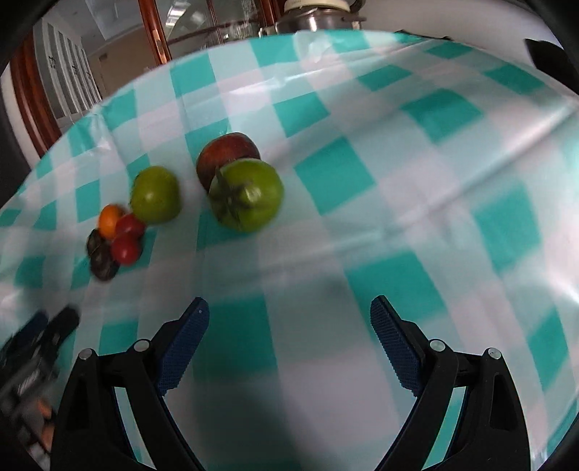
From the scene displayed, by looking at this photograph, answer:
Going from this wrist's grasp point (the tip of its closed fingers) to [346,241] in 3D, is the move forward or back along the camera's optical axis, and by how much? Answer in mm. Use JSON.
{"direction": "forward", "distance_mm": 34}

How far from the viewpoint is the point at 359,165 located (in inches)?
6.47

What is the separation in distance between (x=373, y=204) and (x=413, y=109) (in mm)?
92

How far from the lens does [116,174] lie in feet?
0.785

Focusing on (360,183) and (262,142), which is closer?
(360,183)

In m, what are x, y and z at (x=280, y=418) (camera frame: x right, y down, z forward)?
(-0.006, 0.096, 0.093)

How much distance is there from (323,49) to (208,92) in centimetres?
16.4

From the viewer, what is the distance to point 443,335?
0.104 m

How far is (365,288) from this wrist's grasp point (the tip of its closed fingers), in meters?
0.048

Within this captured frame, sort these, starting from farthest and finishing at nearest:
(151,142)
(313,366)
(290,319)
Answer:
1. (151,142)
2. (290,319)
3. (313,366)

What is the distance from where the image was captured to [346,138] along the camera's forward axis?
0.569 feet

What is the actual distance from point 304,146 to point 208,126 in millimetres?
124

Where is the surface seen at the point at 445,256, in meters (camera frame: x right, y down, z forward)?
(0.111, 0.011, 0.133)

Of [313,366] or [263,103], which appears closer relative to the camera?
[313,366]

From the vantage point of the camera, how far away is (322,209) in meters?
0.185

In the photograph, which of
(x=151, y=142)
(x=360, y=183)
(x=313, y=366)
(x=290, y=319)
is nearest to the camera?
(x=313, y=366)

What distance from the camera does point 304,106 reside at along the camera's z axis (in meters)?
0.231

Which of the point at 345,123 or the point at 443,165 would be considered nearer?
the point at 443,165

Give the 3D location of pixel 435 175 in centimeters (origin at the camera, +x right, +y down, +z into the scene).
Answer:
(10.5, -4.7, 13.2)

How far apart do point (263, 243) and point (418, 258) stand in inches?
4.69

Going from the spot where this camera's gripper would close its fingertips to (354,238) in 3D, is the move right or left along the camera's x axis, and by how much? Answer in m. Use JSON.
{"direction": "right", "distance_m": 0.047}

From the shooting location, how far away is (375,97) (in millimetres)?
177

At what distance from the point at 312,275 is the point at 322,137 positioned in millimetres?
129

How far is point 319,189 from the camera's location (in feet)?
0.613

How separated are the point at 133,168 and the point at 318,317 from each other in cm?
29.0

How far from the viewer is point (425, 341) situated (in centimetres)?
6.8

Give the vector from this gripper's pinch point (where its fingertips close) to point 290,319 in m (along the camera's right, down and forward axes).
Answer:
(-0.001, 0.012, 0.004)
